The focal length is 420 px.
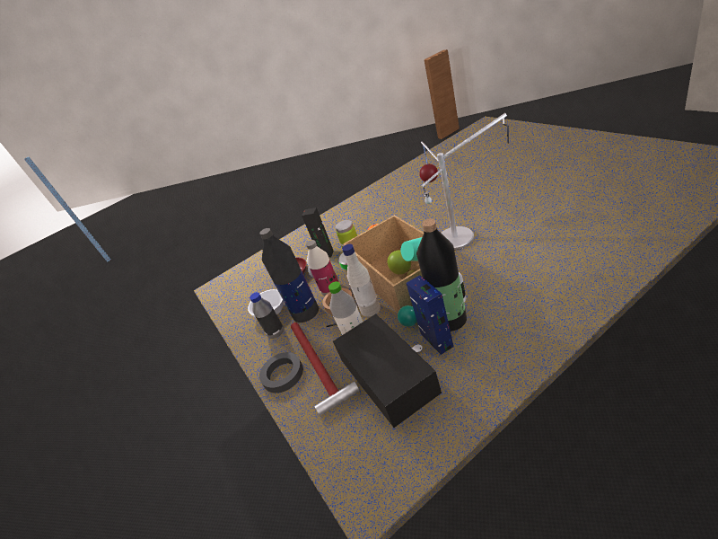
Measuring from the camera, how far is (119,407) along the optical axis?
214.9cm

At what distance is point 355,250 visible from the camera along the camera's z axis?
1366mm

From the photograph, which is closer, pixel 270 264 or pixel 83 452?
pixel 270 264

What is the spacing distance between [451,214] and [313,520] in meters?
1.129

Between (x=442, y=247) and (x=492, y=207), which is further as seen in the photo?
(x=492, y=207)

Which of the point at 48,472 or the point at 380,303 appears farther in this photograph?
the point at 48,472

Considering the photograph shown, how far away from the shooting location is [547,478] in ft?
4.374

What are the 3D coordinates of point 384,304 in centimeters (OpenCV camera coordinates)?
(7.6, 10.2, 124.4)

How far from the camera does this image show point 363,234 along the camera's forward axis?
4.444 ft

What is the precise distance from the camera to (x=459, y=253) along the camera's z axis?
1328 mm

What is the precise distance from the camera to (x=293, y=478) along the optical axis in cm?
157.8

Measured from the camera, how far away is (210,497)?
1614 mm

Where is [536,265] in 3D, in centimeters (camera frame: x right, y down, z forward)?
(50.1, -1.1, 118.9)

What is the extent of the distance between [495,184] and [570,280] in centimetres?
59.3

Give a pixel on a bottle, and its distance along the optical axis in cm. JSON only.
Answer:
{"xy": [320, 267], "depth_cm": 128.0}

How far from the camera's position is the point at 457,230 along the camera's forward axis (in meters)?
1.404

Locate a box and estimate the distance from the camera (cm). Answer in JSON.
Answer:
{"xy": [388, 369], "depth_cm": 94.7}

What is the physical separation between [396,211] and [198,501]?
1350 mm

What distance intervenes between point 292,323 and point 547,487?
943 millimetres
